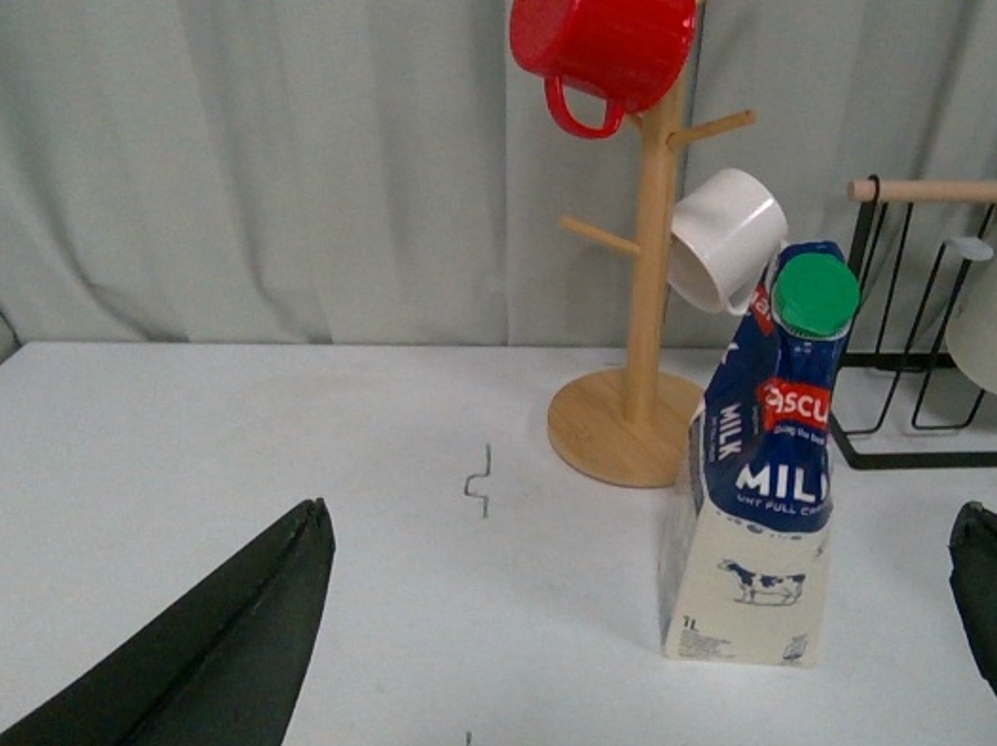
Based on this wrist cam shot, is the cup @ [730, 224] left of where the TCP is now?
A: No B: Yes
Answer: A: No
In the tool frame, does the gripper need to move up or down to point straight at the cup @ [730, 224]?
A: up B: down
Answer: B: down
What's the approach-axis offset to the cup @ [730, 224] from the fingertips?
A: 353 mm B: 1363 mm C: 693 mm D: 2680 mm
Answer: A: 353 mm
